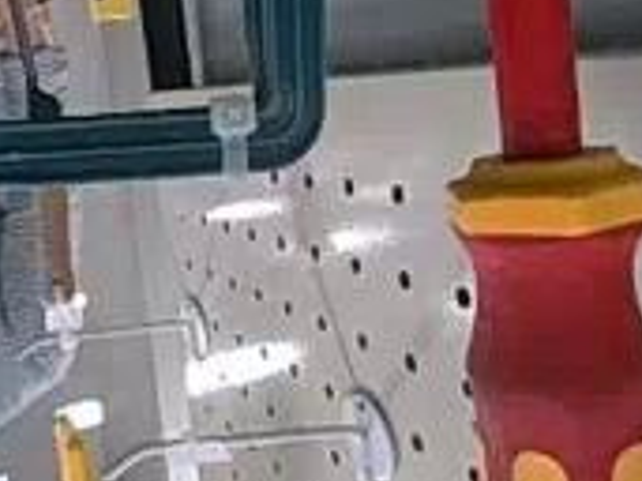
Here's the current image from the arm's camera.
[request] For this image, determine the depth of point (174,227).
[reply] Roughly 472 millimeters
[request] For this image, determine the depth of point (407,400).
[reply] Roughly 295 millimeters
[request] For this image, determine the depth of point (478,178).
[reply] Roughly 107 millimeters
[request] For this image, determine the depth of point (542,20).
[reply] Roughly 103 millimeters
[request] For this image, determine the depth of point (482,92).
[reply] Roughly 234 millimeters
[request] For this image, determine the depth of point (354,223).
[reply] Roughly 302 millimeters
